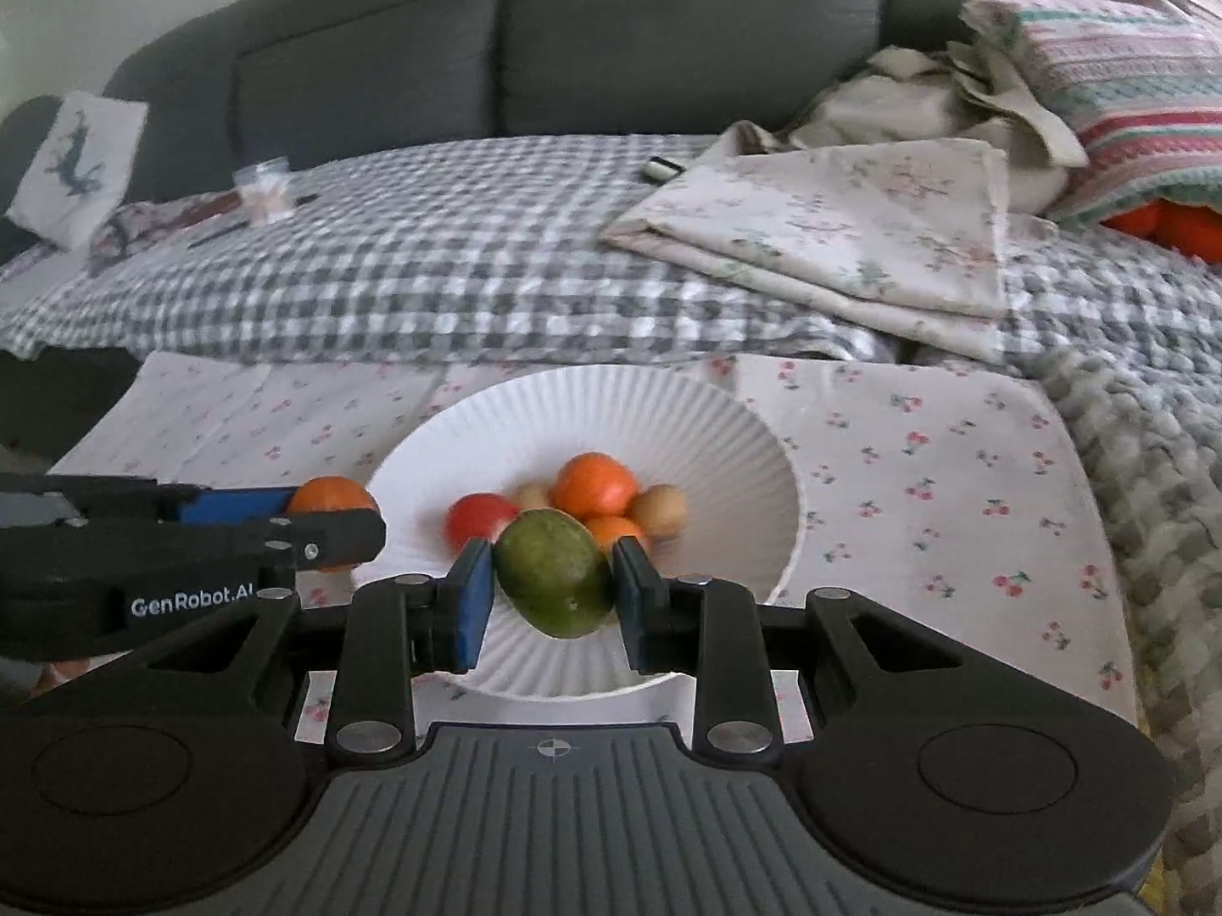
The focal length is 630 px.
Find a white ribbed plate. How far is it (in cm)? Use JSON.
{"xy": [679, 431], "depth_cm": 33.9}
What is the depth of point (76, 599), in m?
0.099
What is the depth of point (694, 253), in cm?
44.5
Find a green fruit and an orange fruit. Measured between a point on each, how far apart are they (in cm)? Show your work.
Green fruit: at (552, 569), depth ≈ 13.0 cm
Orange fruit: at (594, 485), depth ≈ 30.0 cm
Offset in the image plane ≈ 2.0 cm
Depth offset = 30.0 - 13.0 = 17.0 cm
Total distance = √(offset in the image plane² + depth offset²) = √(2.0² + 17.0²) = 17.1 cm
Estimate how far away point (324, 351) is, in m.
0.515
